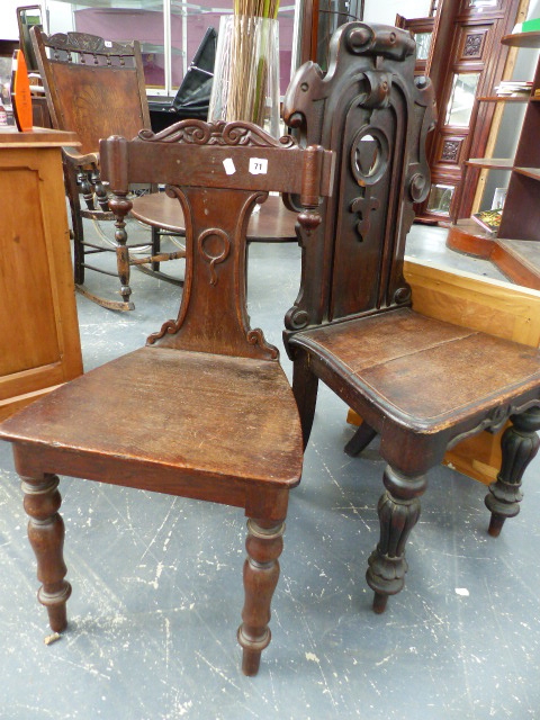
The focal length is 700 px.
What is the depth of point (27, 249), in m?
1.847
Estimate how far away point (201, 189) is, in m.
1.497
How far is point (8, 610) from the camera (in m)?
1.450
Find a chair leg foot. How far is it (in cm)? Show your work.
Location: (47, 545)
Endpoints: (39, 478), (59, 631)
Span in the image = √((59 − 39)² + (631 − 478)²) = 154 px
Actual span ≈ 29.1 cm
Depth = focal length × actual span / span in the image = 700 × 29.1 / 154 = 132.3 cm
